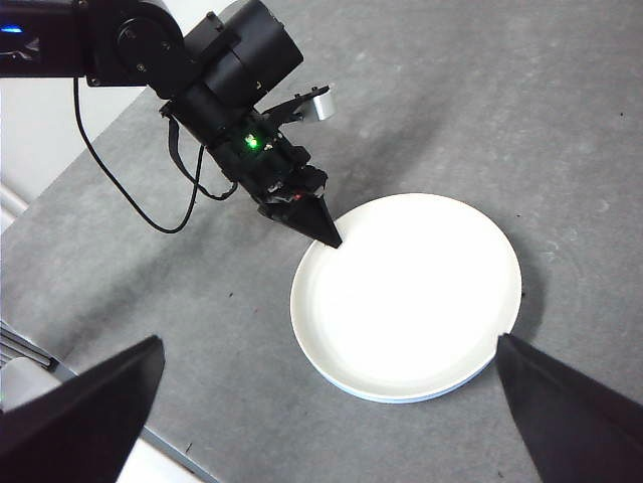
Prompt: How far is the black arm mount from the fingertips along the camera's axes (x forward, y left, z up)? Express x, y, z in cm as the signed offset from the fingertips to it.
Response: (23.0, 9.0, 16.0)

